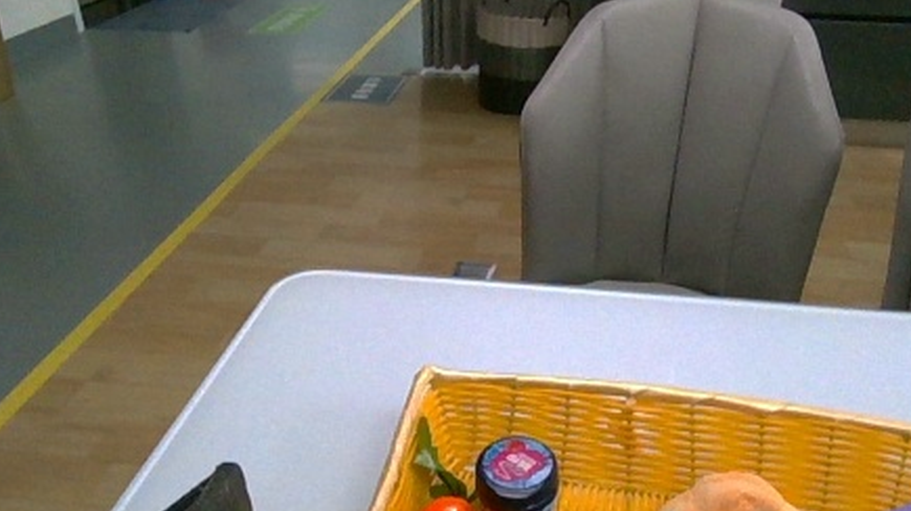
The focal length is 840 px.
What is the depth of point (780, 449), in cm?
55.1
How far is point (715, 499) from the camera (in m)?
0.49
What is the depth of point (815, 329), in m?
0.78
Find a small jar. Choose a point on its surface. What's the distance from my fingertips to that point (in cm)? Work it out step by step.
Where the fingertips would meet: at (574, 500), depth ≈ 10.2 cm
Small jar: at (518, 468), depth ≈ 46.1 cm
Forward = object depth - fingertip depth = 46.1 - 10.2 = 35.9 cm
Right of the fingertips ≈ 0.1 cm
Down from the fingertips ≈ 5.8 cm
Total distance = √(forward² + right² + down²) = √(35.9² + 0.1² + 5.8²) = 36.4 cm
